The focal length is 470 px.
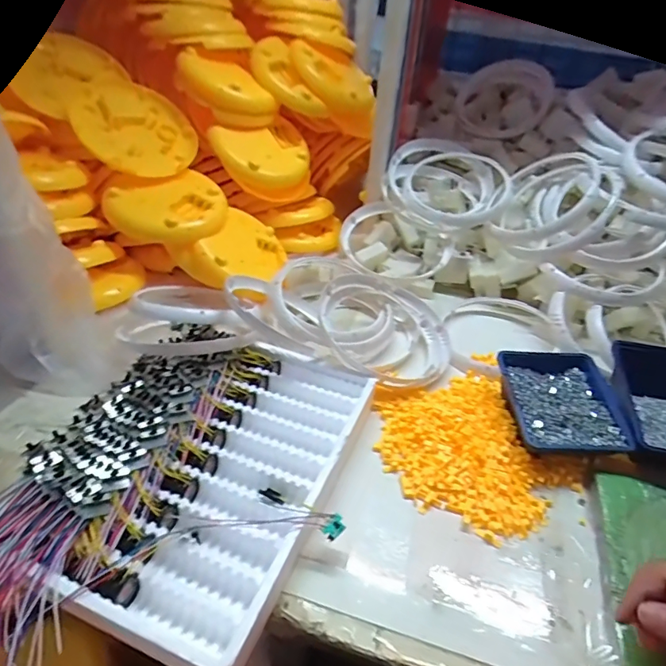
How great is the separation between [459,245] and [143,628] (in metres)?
0.69

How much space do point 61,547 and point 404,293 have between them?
522 millimetres

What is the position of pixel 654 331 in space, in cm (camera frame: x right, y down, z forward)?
(49.5, -0.2, 72.3)

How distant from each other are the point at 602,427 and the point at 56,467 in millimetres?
556

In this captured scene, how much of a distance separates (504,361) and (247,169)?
510 mm

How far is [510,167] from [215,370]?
656 mm

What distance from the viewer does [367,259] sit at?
2.521ft

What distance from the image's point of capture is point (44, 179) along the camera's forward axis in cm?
65.4

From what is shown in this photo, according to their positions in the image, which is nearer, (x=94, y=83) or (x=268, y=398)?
(x=268, y=398)

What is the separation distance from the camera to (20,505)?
39.1cm

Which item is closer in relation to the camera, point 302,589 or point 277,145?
point 302,589

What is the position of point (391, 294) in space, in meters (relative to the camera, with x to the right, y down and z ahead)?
(0.089, -0.057, 0.709)

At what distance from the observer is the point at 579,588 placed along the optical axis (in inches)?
16.13

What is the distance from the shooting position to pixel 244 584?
37.5 centimetres

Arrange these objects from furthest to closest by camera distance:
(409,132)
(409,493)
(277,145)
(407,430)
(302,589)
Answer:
(409,132) → (277,145) → (407,430) → (409,493) → (302,589)

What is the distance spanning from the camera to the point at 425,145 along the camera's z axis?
33.35 inches

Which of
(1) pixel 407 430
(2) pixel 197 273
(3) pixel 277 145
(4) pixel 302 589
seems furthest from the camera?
(3) pixel 277 145

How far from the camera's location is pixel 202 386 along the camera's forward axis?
53.5 centimetres

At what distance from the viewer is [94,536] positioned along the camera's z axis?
15.30 inches

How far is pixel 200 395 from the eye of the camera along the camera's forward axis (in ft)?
1.73

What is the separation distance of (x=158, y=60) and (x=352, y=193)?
0.46m

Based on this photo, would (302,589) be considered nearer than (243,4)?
Yes

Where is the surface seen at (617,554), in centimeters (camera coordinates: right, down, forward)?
(26.1, 20.3, 42.6)
